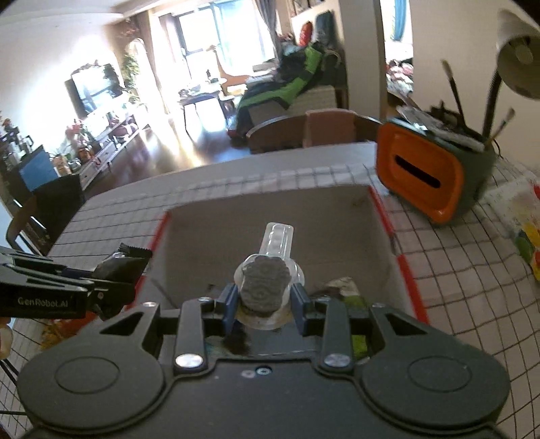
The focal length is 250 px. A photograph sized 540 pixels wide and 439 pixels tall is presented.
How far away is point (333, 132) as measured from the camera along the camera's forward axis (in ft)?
2.352

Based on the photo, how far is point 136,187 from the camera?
65.6 cm

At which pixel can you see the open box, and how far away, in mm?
(381,216), 255 mm

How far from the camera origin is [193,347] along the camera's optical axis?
62 mm

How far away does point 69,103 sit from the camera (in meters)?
2.279

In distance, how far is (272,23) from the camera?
3.326 m

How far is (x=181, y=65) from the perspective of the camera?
3.755 meters

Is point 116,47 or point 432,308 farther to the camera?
point 116,47

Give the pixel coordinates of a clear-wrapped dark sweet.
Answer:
(265, 282)

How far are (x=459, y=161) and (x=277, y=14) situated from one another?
15.653 feet

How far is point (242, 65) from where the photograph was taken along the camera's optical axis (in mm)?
3926

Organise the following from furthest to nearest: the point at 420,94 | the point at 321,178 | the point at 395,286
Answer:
the point at 420,94 > the point at 321,178 > the point at 395,286

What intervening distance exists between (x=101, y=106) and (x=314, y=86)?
323.7 cm

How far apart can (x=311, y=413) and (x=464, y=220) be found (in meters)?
0.472

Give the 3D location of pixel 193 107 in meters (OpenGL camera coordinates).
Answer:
(-1.122, 1.922, -3.532)

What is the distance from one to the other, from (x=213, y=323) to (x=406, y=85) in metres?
3.579

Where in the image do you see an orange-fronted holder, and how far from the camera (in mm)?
(419, 178), 343 mm

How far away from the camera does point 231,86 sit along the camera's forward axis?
3916mm

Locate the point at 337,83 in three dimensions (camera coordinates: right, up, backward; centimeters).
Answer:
(58.8, 118.7, -174.2)

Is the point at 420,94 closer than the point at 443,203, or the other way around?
the point at 443,203
